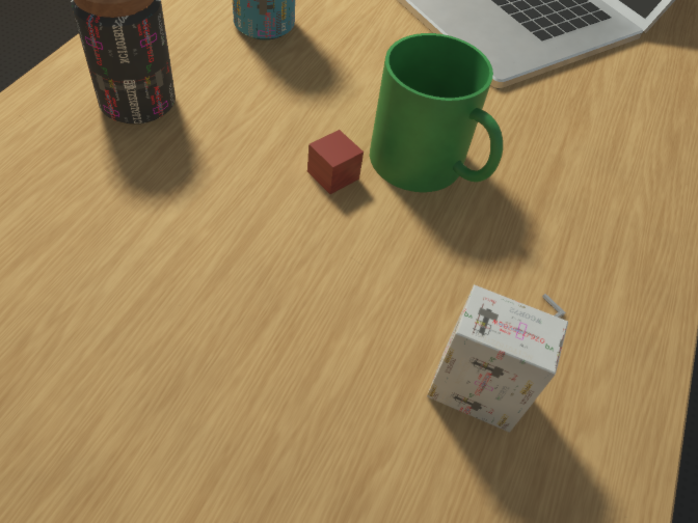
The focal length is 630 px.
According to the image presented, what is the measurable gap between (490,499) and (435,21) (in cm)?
52.3

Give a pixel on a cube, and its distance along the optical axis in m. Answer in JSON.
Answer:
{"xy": [334, 161], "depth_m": 0.536}

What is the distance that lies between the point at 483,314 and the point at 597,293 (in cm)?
18.0

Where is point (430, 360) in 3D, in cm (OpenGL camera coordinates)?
(6.0, -7.3, -46.9)

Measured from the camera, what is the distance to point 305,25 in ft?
2.328

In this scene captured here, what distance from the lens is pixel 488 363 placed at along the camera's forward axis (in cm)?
39.0

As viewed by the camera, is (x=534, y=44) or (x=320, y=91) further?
(x=534, y=44)

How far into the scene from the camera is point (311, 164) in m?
0.560

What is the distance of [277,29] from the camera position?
0.674 m

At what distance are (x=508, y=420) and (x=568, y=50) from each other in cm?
46.0

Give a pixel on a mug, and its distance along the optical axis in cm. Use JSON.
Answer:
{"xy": [430, 126], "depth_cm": 51.0}

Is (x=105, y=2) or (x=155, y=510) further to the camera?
(x=105, y=2)

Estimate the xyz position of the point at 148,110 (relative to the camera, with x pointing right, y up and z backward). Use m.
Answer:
(-0.184, 0.138, -0.575)

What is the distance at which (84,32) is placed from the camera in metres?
0.513

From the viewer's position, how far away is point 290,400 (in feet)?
1.443

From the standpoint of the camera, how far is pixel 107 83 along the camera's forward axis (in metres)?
0.547

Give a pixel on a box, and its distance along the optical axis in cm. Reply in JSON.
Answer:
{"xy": [498, 358], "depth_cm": 38.2}

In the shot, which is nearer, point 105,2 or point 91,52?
point 105,2

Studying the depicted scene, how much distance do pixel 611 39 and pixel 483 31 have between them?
5.82 inches

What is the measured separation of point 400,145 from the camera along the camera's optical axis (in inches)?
21.11
